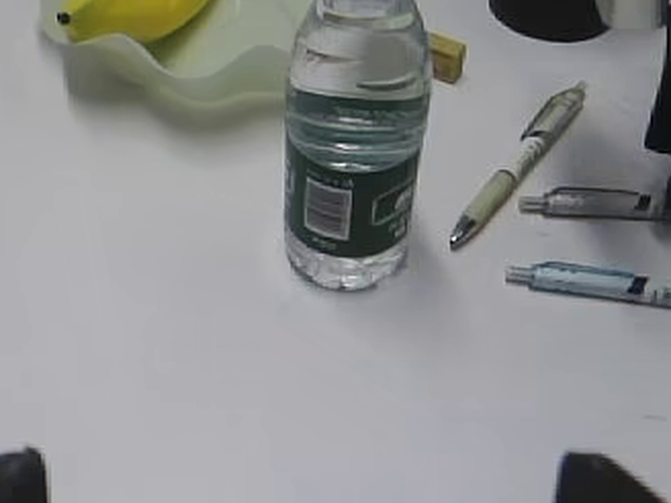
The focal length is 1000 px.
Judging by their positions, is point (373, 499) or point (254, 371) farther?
point (254, 371)

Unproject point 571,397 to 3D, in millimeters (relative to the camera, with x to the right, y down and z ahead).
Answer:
(99, 61, 430)

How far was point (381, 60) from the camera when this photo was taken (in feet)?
1.234

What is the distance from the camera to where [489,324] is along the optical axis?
0.455 metres

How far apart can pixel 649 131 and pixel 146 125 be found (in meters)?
0.255

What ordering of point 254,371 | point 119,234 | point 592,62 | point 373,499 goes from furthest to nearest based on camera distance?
point 592,62, point 119,234, point 254,371, point 373,499

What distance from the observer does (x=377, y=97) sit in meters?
0.384

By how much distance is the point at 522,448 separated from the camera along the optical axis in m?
0.412

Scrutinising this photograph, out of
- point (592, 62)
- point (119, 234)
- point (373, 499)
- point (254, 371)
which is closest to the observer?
point (373, 499)

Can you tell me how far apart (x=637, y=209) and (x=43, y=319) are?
0.942 feet

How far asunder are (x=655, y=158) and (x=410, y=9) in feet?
0.701

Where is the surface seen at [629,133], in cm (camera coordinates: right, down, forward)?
(15.5, -6.3, 54.7)

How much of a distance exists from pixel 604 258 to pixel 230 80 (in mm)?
203

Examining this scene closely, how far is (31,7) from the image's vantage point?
0.604m

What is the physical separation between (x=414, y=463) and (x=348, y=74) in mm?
155

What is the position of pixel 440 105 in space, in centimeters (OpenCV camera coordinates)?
(5.8, -8.0, 55.7)

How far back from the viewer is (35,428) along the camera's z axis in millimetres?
406

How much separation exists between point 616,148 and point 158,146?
0.790 ft

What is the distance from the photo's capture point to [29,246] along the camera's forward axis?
1.551 feet

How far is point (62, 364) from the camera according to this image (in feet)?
1.403

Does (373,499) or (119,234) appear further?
(119,234)

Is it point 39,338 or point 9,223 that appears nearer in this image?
point 39,338

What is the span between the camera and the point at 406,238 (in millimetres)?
459
